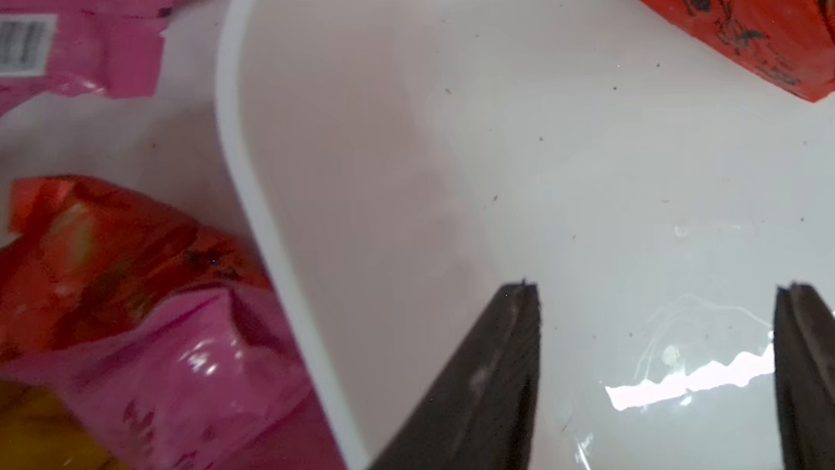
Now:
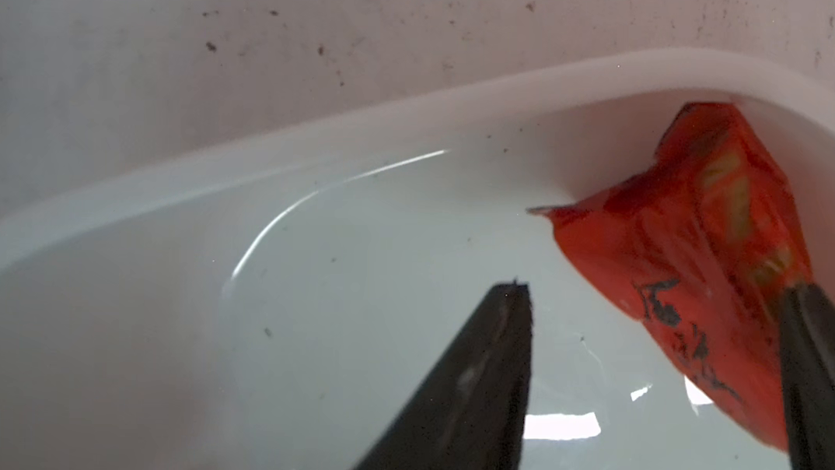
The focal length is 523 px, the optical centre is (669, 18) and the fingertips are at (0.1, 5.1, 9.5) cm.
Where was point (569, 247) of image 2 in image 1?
out of view
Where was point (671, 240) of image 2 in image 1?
out of view
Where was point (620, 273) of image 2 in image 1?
out of view
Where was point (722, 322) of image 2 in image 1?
out of view
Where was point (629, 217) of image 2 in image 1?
out of view
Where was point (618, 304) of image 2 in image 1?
[670, 18]
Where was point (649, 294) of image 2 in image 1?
out of view
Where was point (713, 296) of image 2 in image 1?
out of view
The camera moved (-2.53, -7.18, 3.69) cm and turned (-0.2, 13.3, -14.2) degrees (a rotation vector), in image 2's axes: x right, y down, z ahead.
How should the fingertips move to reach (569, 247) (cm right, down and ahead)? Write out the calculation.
Match in image 1: out of view, so can't triangulate
Depth by eye: about 11.5 cm
Right of the camera: about -2.2 cm
Down from the camera: about 4.7 cm
Offset = (right, down, depth) - fingertips = (-2.2, 4.7, 11.5) - (0.1, 5.1, 9.5) = (-2.3, -0.4, 2.0) cm
Between the fingers? no
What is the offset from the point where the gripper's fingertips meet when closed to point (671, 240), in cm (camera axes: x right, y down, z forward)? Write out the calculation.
Match in image 1: out of view, so can't triangulate
Depth by eye: about 10.6 cm
Right of the camera: about 0.0 cm
Down from the camera: about 4.2 cm
Offset = (right, down, depth) - fingertips = (0.0, 4.2, 10.6) - (0.1, 5.1, 9.5) = (-0.1, -0.9, 1.1) cm
Between the fingers? maybe
